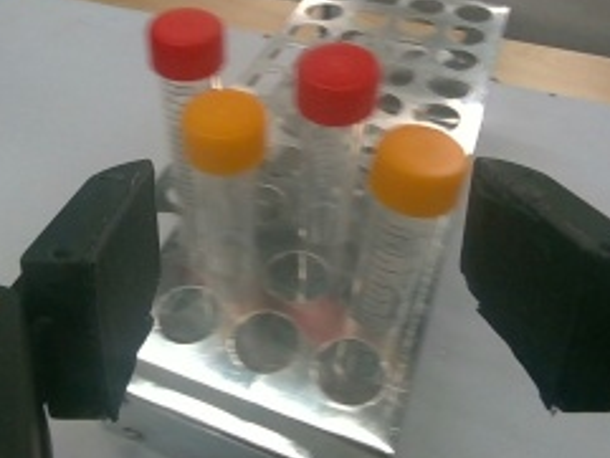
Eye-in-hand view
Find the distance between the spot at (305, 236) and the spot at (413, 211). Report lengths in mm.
About 59 mm.
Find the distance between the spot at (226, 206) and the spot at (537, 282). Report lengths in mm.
About 79 mm.
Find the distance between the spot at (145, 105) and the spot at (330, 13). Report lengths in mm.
About 134 mm.
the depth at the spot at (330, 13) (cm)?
About 27.9 cm.
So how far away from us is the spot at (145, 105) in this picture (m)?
About 0.341 m.
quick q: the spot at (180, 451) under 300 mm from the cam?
Yes.
